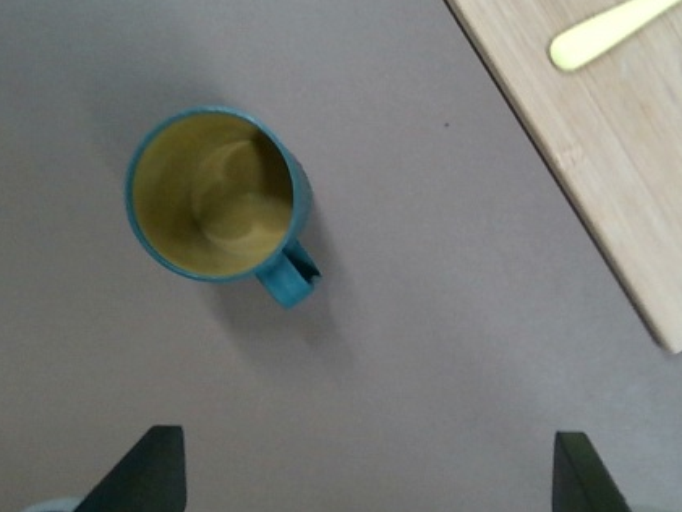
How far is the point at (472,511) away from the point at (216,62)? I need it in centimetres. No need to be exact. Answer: 33 centimetres.
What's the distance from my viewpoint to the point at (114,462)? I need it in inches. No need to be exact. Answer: 16 inches.
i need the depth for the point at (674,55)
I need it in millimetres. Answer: 364 millimetres.
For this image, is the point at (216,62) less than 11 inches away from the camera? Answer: No.
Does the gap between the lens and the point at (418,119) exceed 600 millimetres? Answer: No.
